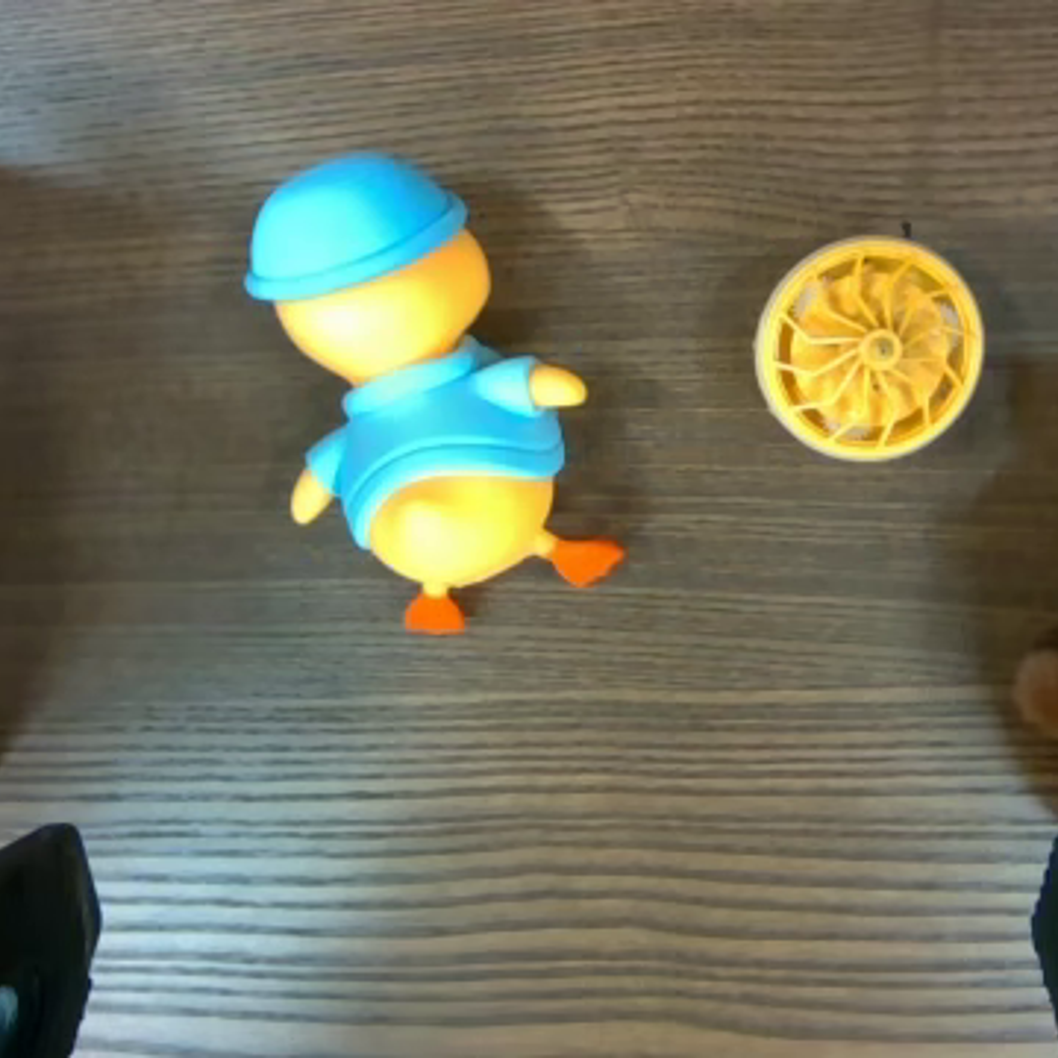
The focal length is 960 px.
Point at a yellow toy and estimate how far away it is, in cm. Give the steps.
Pixel: (442, 459)
Edge pixels: (375, 156), (468, 584)
Size in the image = √((468 - 375)² + (584 - 156)²) = 438 px
Physical size ≈ 9.9 cm
Distance from the camera = focal length × physical size / size in the image = 960 × 9.9 / 438 = 21.7 cm
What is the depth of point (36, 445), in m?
0.273
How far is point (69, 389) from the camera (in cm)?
27.0
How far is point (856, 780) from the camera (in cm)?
26.2
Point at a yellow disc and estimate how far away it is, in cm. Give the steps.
Pixel: (871, 339)
Edge pixels: (790, 429), (950, 269)
Size in the image = √((950 - 790)² + (429 - 269)²) = 226 px
Physical size ≈ 5.0 cm
Distance from the camera = focal length × physical size / size in the image = 960 × 5.0 / 226 = 21.2 cm
